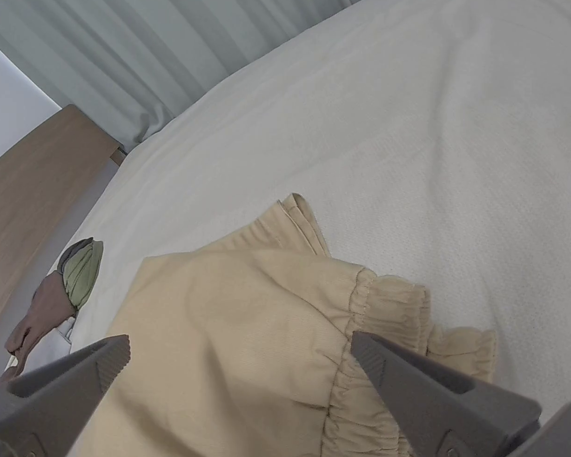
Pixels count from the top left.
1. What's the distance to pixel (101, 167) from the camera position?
993 mm.
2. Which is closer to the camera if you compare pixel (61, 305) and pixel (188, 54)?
Pixel (61, 305).
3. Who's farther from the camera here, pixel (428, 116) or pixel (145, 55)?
Pixel (145, 55).
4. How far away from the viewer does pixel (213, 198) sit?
296 mm.
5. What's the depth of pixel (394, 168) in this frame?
172 mm.
